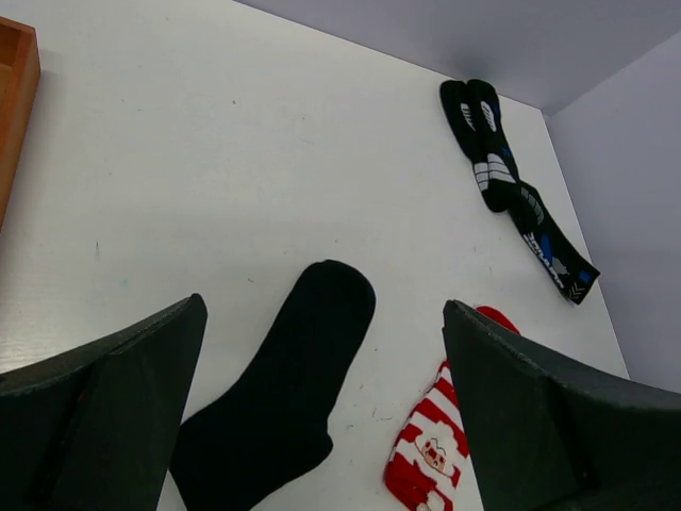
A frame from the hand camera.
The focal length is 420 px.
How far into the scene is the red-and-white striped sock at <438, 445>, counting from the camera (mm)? 420 mm
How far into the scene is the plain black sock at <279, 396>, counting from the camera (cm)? 35.7 cm
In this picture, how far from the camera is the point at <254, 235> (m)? 0.401 m
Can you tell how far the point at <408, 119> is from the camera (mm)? 577 mm
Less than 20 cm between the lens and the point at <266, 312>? No
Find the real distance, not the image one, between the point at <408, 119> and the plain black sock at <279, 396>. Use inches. 16.1 in
